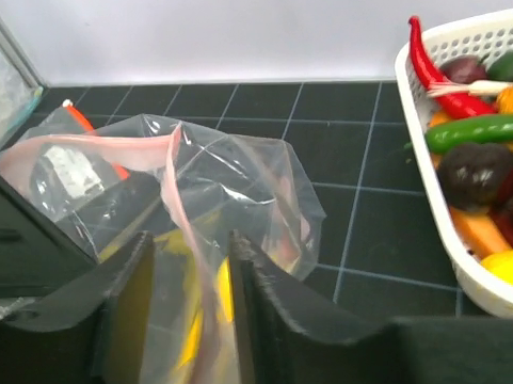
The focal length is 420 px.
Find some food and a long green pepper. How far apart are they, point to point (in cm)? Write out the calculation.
Food: pixel (478, 174), depth ≈ 34.6 cm
Long green pepper: pixel (501, 126), depth ≈ 37.2 cm
Difference in the image plane ≈ 5.9 cm
Depth difference = 37.2 - 34.6 = 2.6 cm
Distance = √(difference in the image plane² + depth difference²) = √(5.9² + 2.6²) = 6.4 cm
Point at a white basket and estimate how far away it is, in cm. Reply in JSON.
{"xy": [492, 34], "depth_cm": 46.8}
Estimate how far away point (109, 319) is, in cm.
7.6
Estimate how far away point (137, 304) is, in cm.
10.5
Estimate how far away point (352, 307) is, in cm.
39.6
